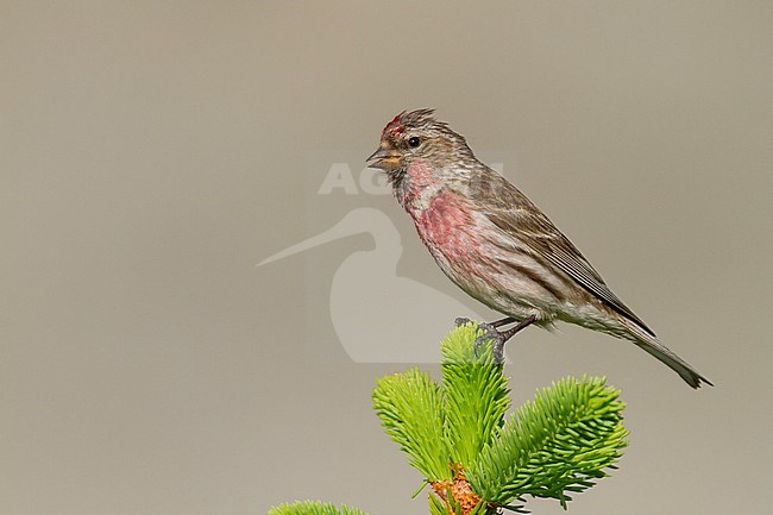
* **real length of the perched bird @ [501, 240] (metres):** 0.120
